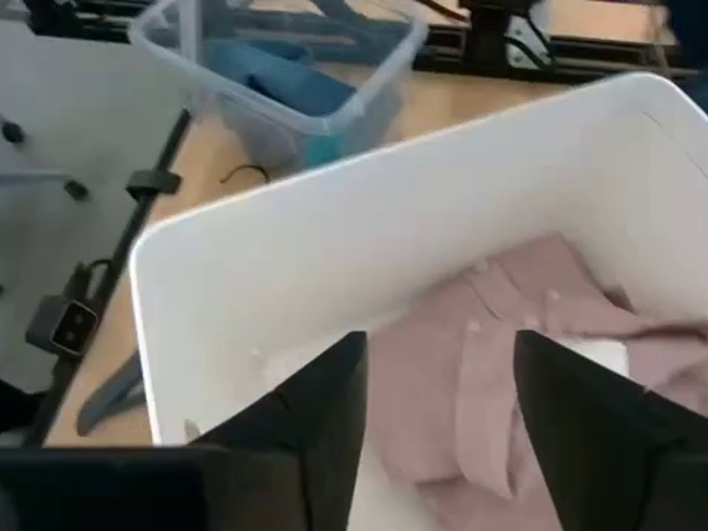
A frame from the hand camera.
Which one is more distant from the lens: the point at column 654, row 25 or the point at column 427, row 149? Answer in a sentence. I think the point at column 654, row 25.
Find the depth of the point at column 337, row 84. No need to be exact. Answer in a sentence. I'd estimate 20 inches.
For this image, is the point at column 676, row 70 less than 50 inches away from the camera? Yes
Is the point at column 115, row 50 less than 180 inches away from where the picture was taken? Yes
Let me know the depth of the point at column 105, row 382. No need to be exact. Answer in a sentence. It's roughly 18 inches from the lens.
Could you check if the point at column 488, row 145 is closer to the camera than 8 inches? No
